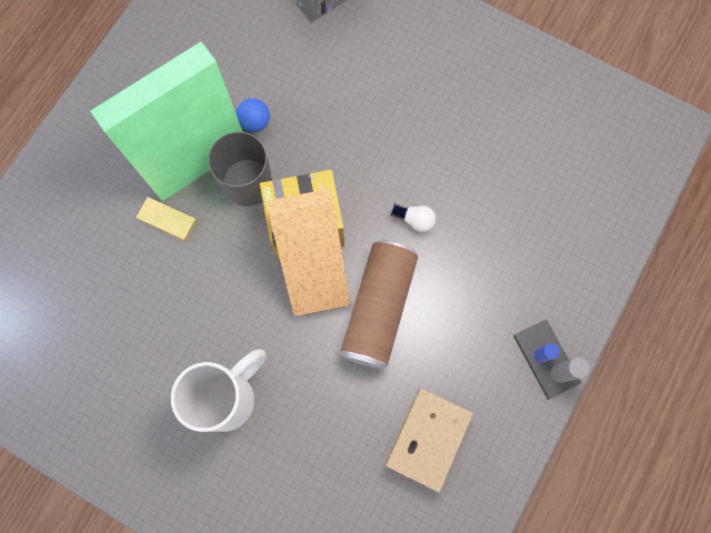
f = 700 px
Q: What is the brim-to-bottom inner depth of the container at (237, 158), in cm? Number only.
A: 7.1
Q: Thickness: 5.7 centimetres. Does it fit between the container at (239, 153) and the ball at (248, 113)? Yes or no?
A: No.
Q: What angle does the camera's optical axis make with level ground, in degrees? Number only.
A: 77
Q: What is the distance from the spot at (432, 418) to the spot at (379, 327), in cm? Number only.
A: 11.3
